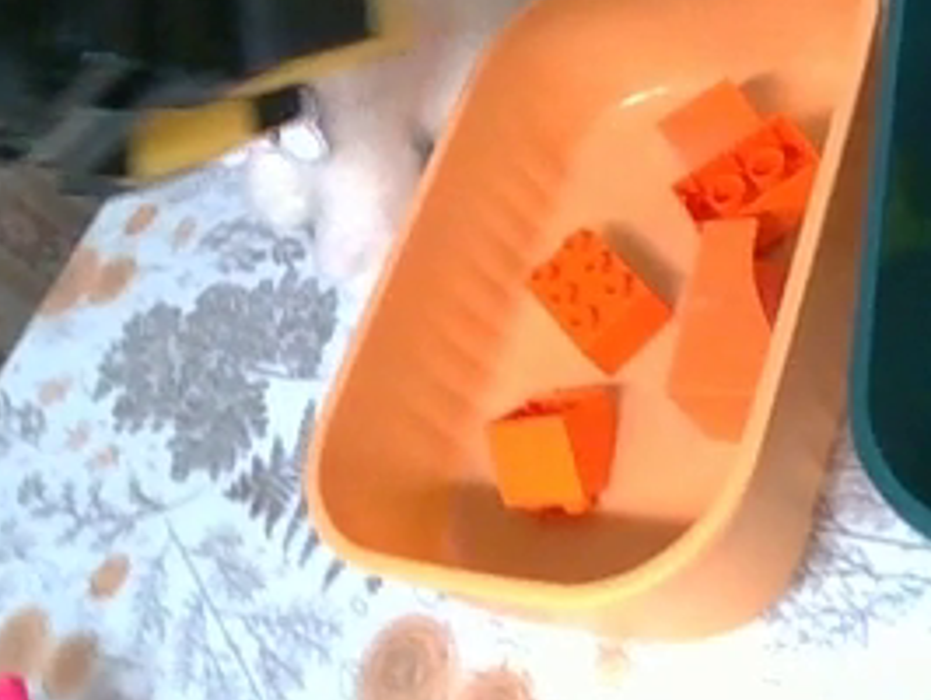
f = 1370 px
The orange brick at pixel column 582, row 285 is how far from the camera (cm)?
48.5

The shallow orange plastic tub is how far from the camera (cm)?
54.4

Give an estimate of the distance between the shallow orange plastic tub at pixel column 554, row 145 and the orange brick at pixel column 582, row 285. Answer in cm.
7.8

Please work out how wide the orange brick at pixel column 582, row 285 is. Answer in cm.
3.2

What's your best estimate of how long the orange brick at pixel column 582, row 285 is (cm)?
4.7

